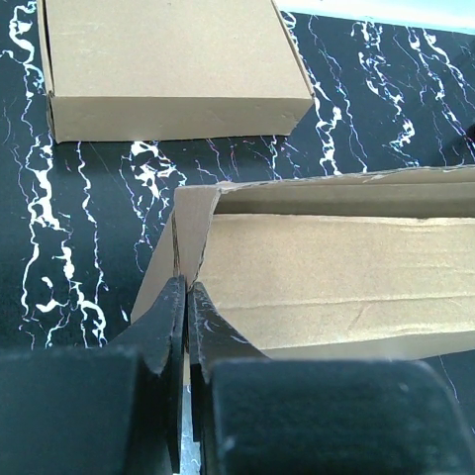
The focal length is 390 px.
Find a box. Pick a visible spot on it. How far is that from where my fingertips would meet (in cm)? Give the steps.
Where the fingertips would meet: pixel (189, 291), depth: about 14.9 cm
Box: pixel (156, 69), depth: about 35.9 cm
Forward = object depth - fingertip depth = 35.9 - 14.9 = 21.0 cm
Right of the fingertips: about -3.3 cm
Down from the fingertips: about -17.9 cm
Distance = sqrt(forward^2 + right^2 + down^2) = sqrt(21.0^2 + (-3.3)^2 + (-17.9)^2) = 27.8 cm
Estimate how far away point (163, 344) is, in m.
0.084
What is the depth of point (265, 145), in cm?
43.4
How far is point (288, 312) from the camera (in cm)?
16.2
